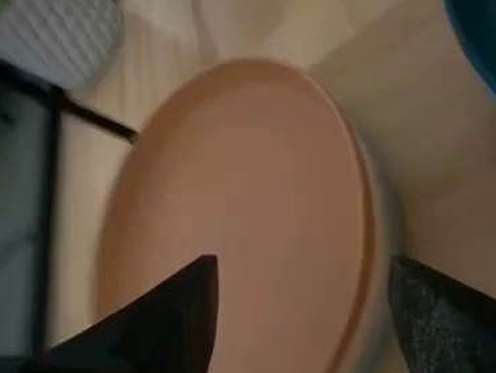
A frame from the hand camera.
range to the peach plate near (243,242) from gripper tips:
0.121 meters.
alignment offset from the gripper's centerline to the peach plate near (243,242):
Left 0.025 meters / down 0.041 meters.
